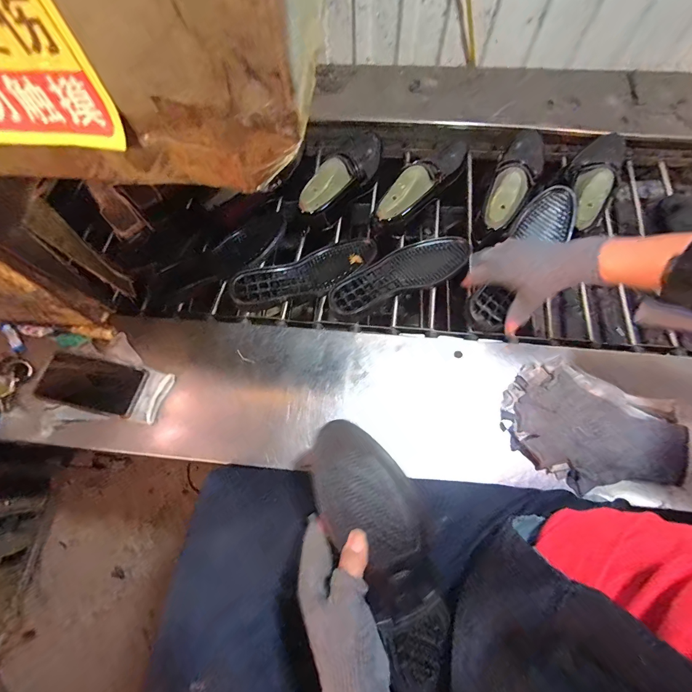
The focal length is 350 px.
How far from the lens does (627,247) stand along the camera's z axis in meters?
0.401

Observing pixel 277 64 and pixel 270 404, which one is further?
pixel 270 404

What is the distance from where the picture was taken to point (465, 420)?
51.0 centimetres

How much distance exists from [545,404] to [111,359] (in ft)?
2.159

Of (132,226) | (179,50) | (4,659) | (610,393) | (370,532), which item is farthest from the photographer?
(4,659)

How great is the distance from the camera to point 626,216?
0.740 meters

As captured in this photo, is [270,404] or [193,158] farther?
[270,404]

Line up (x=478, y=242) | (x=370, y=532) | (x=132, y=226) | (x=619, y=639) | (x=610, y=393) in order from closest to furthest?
(x=619, y=639)
(x=370, y=532)
(x=610, y=393)
(x=132, y=226)
(x=478, y=242)

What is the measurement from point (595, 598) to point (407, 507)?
0.165 meters

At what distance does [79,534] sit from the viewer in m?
1.100

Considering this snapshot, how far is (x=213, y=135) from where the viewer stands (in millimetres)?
227

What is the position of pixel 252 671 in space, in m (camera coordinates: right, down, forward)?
(-0.099, 0.343, 0.363)

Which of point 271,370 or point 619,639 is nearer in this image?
point 619,639

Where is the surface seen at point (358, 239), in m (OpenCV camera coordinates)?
(0.023, -0.208, 0.673)

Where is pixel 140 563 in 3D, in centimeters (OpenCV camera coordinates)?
(-63.8, 67.6, 107.2)

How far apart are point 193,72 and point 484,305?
0.502 m

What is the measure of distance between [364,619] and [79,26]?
18.10 inches

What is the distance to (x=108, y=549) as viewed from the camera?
3.677 ft

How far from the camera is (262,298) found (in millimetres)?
611

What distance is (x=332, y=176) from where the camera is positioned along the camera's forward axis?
635 millimetres

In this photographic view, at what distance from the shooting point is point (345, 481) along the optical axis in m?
0.366

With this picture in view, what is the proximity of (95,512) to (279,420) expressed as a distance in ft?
3.476

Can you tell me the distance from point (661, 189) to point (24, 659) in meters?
1.956
